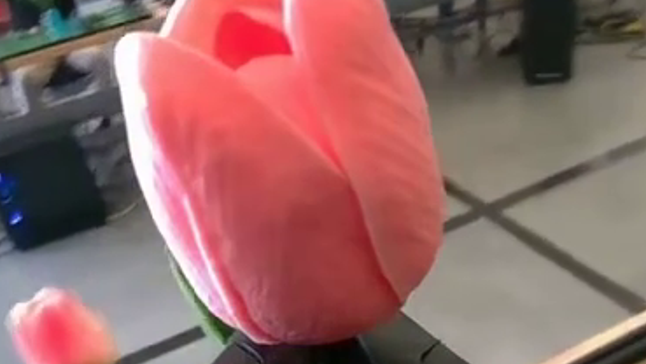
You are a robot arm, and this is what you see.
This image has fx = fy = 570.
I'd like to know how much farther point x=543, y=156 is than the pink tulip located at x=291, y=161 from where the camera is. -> 2.78 metres
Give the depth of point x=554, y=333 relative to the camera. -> 1.88 metres
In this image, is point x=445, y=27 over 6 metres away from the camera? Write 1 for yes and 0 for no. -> 0
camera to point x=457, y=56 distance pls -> 4.27 metres
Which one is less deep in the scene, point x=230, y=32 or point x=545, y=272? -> point x=230, y=32
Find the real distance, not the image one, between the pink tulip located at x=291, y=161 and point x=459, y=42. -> 4.64 metres
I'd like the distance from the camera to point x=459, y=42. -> 4.48 metres
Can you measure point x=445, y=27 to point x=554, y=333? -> 2.88 metres
